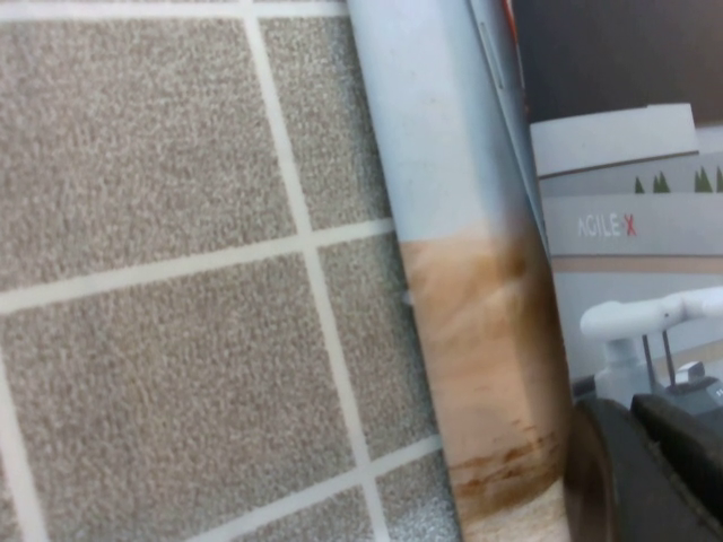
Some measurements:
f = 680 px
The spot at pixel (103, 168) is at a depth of 3.7 inches.
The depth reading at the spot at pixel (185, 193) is 3.9 inches.
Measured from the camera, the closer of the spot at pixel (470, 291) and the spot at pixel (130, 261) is the spot at pixel (130, 261).
